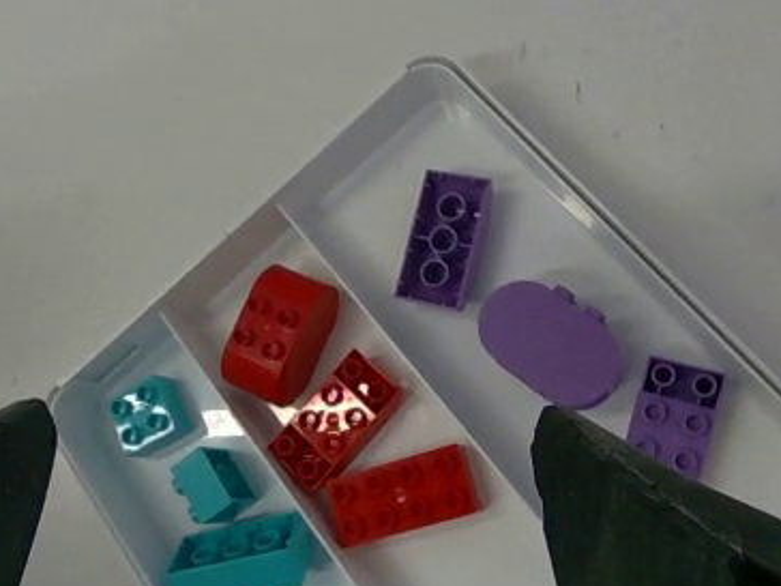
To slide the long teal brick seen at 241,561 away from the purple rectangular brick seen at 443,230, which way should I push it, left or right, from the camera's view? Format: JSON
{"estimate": "left"}
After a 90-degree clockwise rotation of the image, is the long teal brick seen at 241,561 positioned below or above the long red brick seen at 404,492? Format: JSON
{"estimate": "above"}
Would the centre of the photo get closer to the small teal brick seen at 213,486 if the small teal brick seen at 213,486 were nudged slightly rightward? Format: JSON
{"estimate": "yes"}
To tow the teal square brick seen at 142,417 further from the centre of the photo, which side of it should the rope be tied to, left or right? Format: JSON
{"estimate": "left"}
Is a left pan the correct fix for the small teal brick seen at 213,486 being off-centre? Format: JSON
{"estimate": "yes"}
